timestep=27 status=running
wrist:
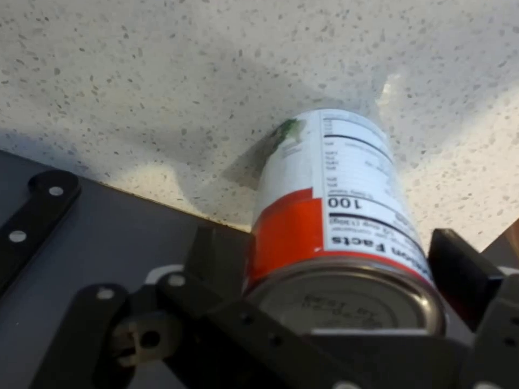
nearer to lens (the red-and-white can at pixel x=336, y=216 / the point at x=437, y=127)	the red-and-white can at pixel x=336, y=216
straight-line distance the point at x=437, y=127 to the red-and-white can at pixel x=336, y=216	10.8 cm
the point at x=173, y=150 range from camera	23.6 cm
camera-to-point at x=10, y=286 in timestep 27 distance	17.8 cm
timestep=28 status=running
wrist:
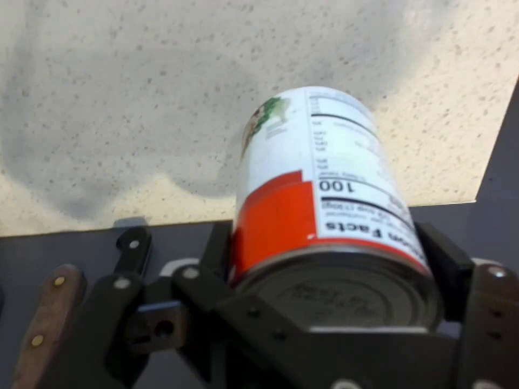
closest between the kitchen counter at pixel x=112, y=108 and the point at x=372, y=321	the point at x=372, y=321
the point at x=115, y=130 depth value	27.0 cm
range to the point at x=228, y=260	14.1 cm
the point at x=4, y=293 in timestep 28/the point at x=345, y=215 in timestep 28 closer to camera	the point at x=345, y=215 in timestep 28
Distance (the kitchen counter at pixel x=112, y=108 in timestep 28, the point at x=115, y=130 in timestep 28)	1.7 cm
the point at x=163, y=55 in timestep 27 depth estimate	20.0 cm
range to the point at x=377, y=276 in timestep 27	12.6 cm
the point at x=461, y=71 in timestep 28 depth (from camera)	24.4 cm
